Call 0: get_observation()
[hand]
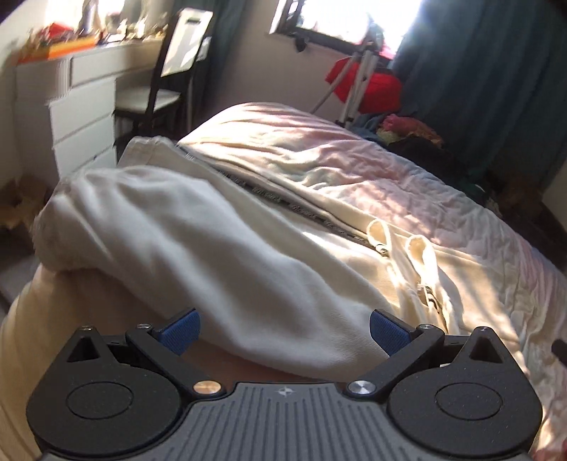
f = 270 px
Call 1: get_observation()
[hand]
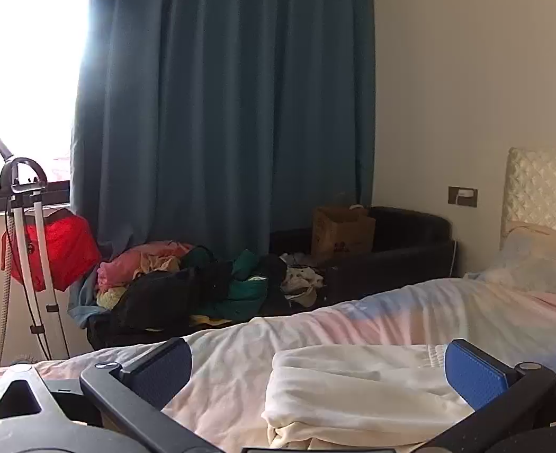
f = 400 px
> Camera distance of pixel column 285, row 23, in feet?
Somewhere near 6.2 ft.
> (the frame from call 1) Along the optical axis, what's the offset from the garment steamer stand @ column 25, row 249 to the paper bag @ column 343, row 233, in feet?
Something like 2.5 ft.
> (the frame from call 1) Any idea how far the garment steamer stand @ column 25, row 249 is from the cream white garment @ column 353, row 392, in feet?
~3.5 ft
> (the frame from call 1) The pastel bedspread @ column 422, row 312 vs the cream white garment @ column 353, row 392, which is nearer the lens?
I'd say the cream white garment.
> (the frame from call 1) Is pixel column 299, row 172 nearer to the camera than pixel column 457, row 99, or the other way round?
Pixel column 457, row 99 is nearer.
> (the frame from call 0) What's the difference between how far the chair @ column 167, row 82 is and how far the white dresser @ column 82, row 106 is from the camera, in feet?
2.5 ft farther.
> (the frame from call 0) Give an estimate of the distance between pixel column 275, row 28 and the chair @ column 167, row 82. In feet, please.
It comes to 2.7 ft.
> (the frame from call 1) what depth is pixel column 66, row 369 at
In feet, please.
Pixel column 66, row 369 sits about 2.2 ft away.
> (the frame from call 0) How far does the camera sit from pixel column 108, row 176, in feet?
Depth: 0.7 ft.
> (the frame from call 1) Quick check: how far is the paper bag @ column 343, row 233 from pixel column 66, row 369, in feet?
Looks like 4.6 ft.
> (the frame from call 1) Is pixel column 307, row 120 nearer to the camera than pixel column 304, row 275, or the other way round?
The closer one is pixel column 304, row 275.
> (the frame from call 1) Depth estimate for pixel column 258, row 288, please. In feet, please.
The depth is 4.6 ft.
